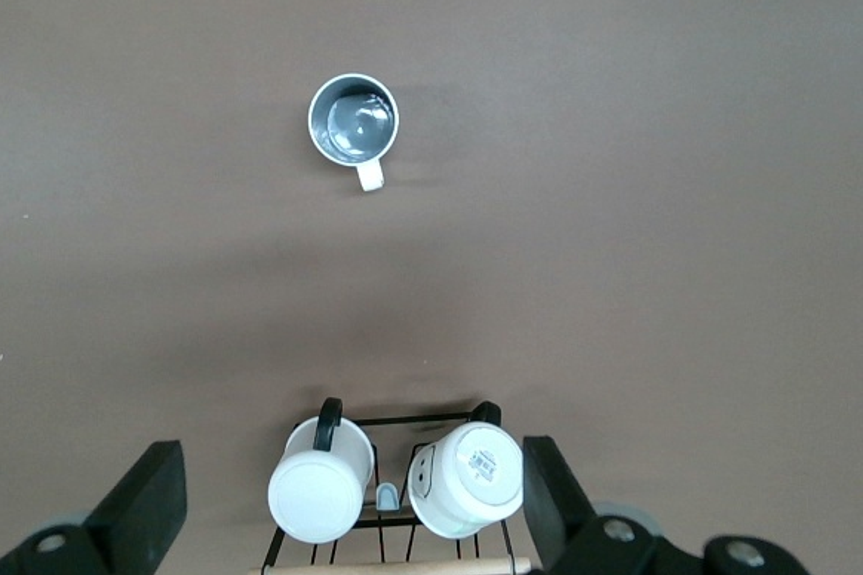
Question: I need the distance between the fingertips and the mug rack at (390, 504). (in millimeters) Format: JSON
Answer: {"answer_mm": 413}

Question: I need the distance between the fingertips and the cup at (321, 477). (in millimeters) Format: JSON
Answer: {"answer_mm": 395}

